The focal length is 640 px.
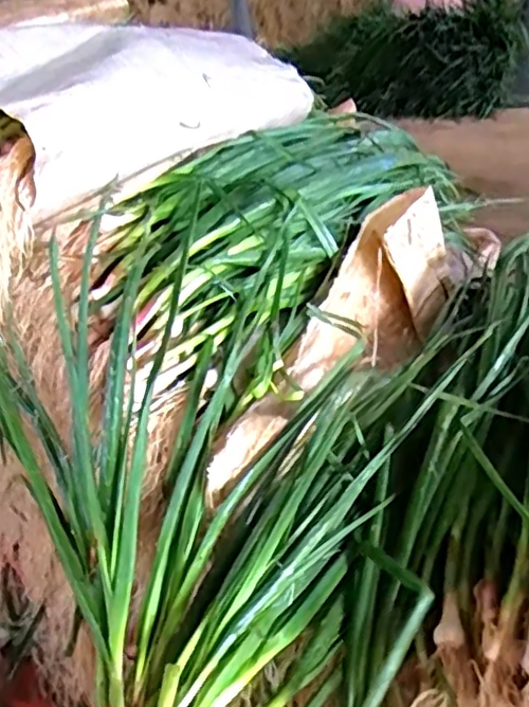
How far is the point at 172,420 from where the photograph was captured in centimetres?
52.7

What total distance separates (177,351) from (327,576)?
22.2 cm

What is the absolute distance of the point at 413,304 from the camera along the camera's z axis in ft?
2.209

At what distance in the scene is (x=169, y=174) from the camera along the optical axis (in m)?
0.684

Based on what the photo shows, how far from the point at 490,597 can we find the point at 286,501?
0.151 metres

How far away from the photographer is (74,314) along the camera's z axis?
565mm

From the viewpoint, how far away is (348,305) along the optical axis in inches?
25.51

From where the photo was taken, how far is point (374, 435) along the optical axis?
56.8 cm

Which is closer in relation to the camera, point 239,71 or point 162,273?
point 162,273

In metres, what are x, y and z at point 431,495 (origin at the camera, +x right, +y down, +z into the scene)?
(0.128, 0.110, 0.499)

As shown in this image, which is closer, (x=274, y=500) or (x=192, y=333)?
(x=274, y=500)

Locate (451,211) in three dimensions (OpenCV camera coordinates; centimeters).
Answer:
(24.0, -18.3, 85.4)

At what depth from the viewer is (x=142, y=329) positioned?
1.774ft

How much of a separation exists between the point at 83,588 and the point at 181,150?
49.8cm

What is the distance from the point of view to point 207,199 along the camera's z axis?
68.7cm

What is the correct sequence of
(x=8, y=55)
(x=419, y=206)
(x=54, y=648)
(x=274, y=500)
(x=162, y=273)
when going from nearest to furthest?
(x=274, y=500)
(x=162, y=273)
(x=419, y=206)
(x=8, y=55)
(x=54, y=648)

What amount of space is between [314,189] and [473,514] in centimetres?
34.9

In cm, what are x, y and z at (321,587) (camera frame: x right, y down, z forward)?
(4.1, 17.1, 46.3)

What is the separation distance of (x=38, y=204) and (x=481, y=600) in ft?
1.665

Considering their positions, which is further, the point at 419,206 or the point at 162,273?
the point at 419,206

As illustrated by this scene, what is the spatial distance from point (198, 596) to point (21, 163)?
0.430m

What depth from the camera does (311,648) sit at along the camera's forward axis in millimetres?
446

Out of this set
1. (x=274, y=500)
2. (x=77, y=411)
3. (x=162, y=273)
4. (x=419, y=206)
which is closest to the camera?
(x=274, y=500)
